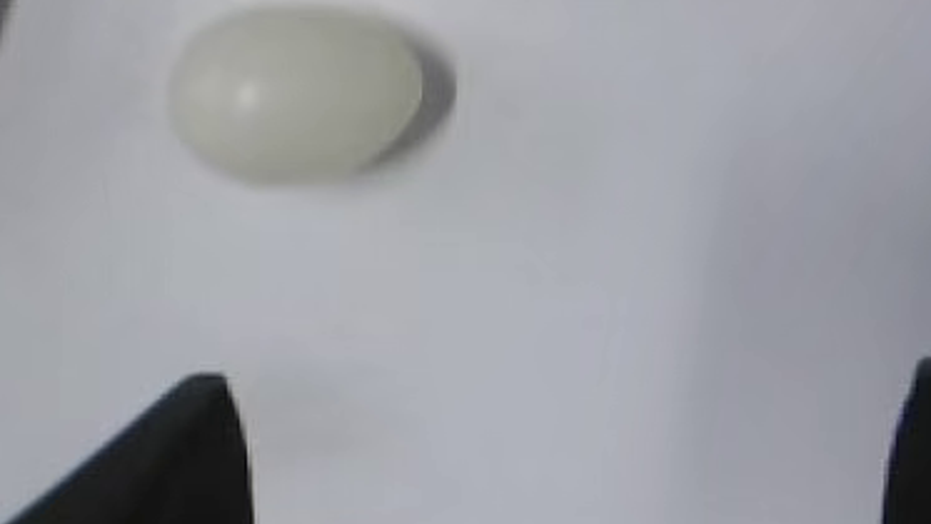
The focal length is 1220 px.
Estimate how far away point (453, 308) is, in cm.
32.1
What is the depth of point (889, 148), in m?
0.309
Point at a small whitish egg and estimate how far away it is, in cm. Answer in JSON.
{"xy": [288, 96], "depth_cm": 27.0}
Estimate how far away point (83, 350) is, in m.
0.326
